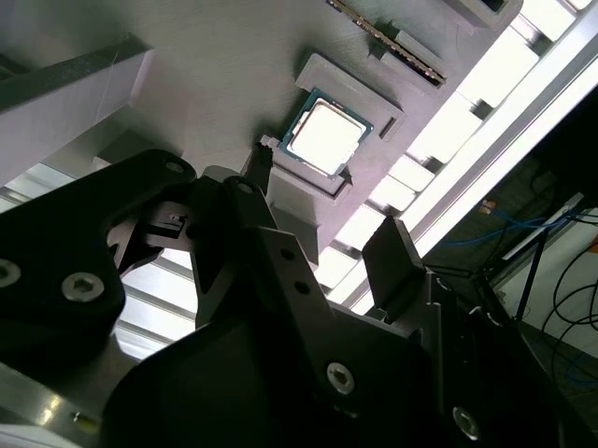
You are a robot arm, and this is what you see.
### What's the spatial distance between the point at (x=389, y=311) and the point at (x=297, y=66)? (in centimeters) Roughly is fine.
It comes to 13 centimeters.

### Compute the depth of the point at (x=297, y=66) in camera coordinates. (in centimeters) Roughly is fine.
19 centimeters or so.

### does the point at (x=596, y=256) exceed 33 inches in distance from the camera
Yes

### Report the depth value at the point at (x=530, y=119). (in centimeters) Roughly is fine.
Around 21 centimeters.

